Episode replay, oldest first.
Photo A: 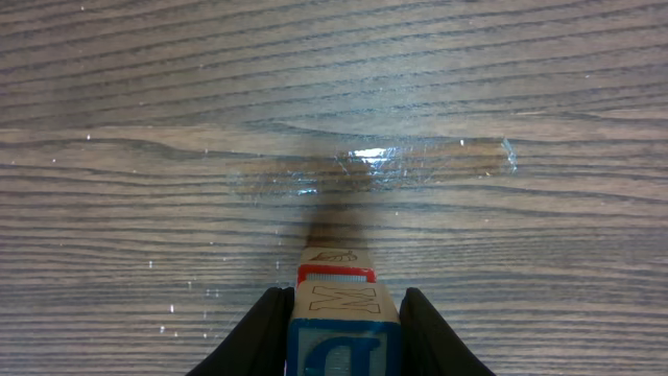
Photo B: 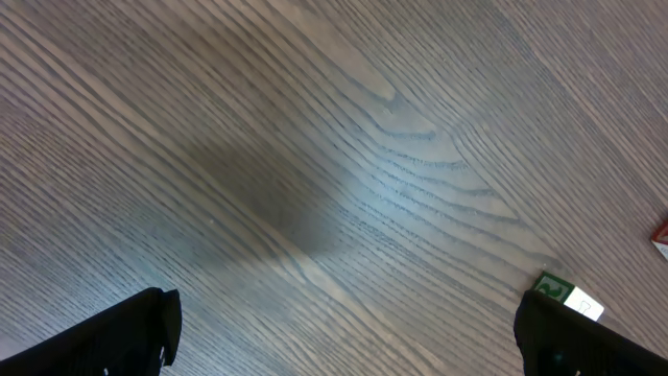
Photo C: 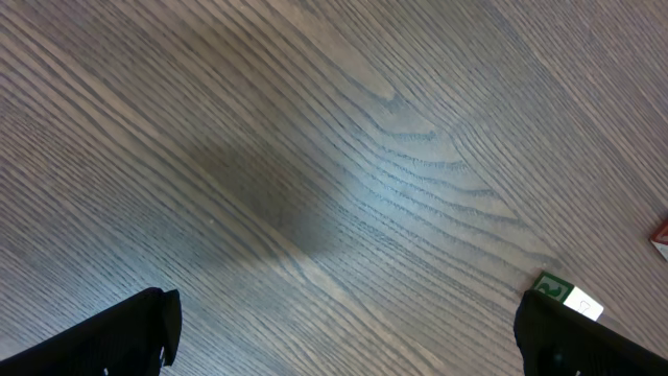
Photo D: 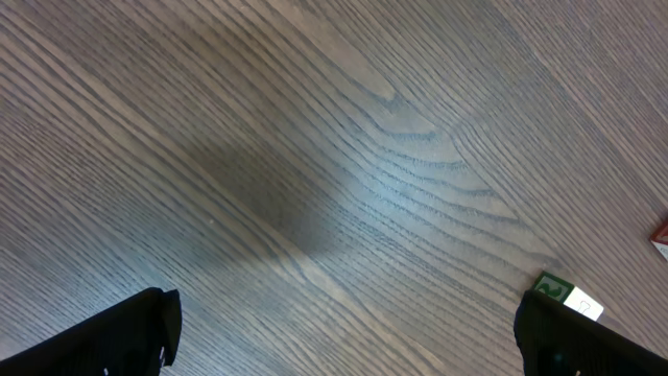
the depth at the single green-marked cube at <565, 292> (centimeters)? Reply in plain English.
Approximately 23.8 cm.
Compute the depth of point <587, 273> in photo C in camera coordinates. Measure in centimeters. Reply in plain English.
Close to 27.3 cm.
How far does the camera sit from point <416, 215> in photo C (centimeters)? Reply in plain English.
Estimated at 24.3 cm.
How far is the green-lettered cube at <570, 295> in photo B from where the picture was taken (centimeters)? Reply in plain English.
23.5 cm from the camera.
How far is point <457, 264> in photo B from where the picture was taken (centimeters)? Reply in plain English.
Close to 25.3 cm.
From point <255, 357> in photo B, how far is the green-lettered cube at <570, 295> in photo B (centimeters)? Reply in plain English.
Around 22.6 cm.
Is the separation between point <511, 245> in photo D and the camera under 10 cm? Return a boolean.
false
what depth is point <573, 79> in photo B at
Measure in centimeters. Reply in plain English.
24.9 cm or so.
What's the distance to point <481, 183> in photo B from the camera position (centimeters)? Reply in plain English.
It's 24.8 cm away.
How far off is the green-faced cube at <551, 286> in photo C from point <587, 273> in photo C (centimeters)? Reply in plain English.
I get 4.9 cm.
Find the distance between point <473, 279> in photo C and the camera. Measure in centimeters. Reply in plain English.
Roughly 25.7 cm from the viewpoint.
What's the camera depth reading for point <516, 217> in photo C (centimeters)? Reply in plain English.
Somewhere near 25.6 cm.
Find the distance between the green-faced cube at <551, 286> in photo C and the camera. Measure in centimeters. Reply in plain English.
The green-faced cube at <551, 286> in photo C sits about 25.0 cm away.
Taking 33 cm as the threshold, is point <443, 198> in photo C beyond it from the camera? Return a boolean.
false
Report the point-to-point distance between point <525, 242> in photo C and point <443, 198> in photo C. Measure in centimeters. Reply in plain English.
7.9 cm
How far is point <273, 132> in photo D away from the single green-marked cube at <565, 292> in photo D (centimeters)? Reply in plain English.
About 23.2 cm.
